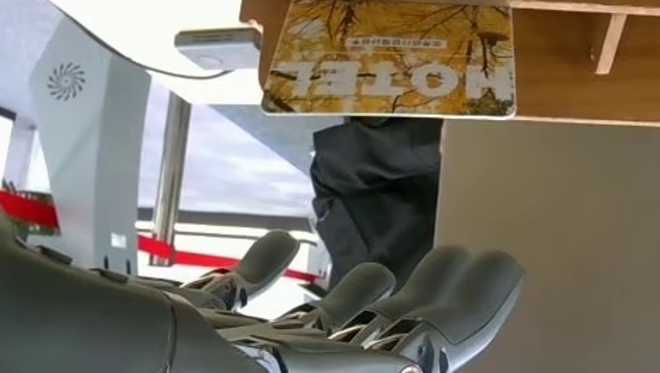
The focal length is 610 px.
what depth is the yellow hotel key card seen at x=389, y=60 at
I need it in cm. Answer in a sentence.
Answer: The distance from the camera to the yellow hotel key card seen at x=389, y=60 is 14.2 centimeters.
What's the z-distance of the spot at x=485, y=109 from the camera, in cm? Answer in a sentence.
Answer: The range from the camera to the spot at x=485, y=109 is 12.9 centimeters.
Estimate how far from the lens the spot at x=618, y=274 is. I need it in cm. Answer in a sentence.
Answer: The camera is separated from the spot at x=618, y=274 by 30.4 centimeters.
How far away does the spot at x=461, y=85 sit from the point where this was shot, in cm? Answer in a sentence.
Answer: The camera is separated from the spot at x=461, y=85 by 13.5 centimeters.
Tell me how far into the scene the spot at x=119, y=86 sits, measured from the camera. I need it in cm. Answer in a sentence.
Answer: The scene depth at the spot at x=119, y=86 is 139.8 centimeters.
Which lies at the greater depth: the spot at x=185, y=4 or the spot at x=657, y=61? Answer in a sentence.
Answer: Of the spot at x=185, y=4 and the spot at x=657, y=61, the camera is farther from the spot at x=185, y=4.
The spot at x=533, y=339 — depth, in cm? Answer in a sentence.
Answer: In this image, the depth of the spot at x=533, y=339 is roughly 29.5 centimeters.
